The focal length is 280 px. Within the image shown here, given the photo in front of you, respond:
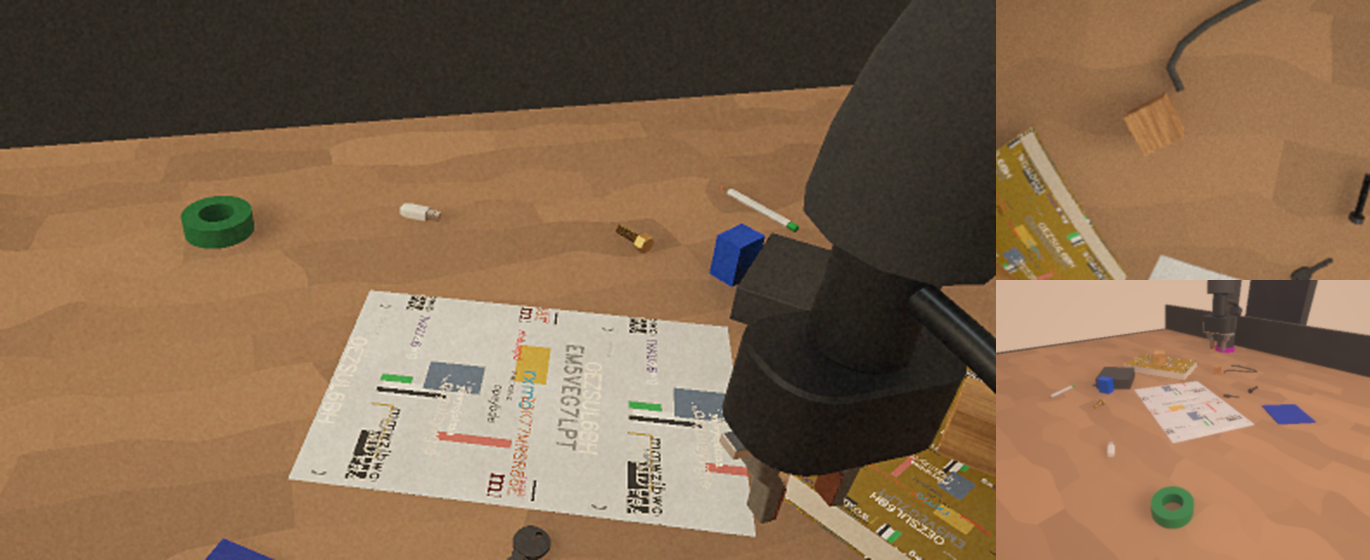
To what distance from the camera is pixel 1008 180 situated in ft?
0.58

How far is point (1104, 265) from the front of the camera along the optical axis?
20.4 centimetres

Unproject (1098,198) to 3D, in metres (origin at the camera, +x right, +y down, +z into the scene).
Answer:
(-0.065, 0.043, 0.209)

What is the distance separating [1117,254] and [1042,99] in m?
0.14

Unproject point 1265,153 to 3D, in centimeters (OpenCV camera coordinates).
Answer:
(6.0, 0.8, 20.1)

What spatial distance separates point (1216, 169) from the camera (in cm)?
20.4

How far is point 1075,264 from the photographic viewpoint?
0.650ft

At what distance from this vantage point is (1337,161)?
0.20 metres

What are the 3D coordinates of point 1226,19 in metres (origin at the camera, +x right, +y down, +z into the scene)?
(0.027, -0.081, 0.176)

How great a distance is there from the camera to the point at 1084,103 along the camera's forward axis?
190mm

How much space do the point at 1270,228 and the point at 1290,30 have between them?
156 mm

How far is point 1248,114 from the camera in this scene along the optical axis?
0.634ft

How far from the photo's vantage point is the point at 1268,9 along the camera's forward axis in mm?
173

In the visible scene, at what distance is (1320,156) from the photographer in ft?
0.66
